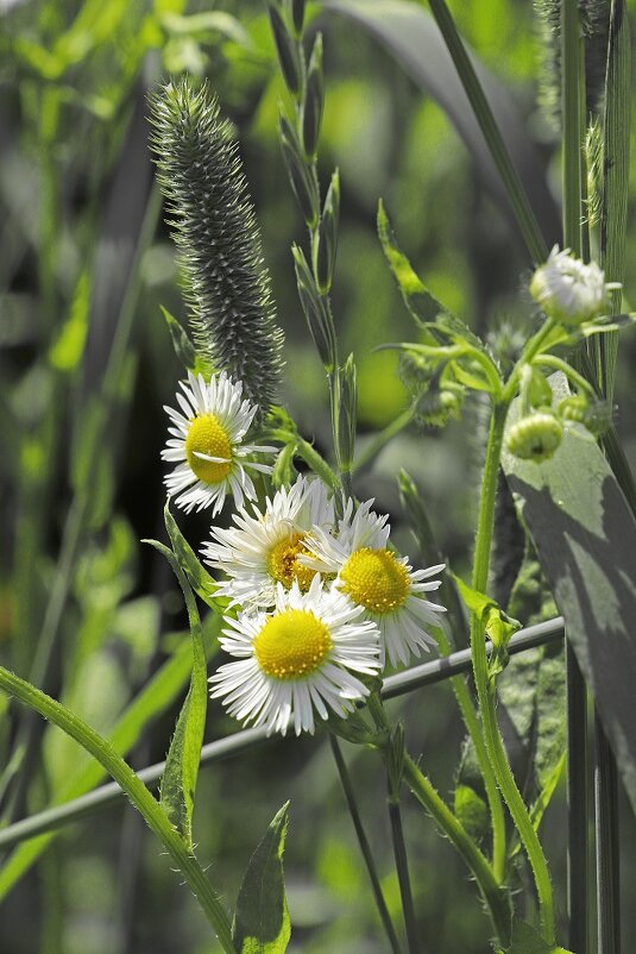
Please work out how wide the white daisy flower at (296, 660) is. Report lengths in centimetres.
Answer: 1.8 cm
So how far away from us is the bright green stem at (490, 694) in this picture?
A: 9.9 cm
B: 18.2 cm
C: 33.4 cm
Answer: B: 18.2 cm
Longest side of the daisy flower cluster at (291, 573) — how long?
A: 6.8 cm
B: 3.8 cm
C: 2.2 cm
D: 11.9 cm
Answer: B: 3.8 cm
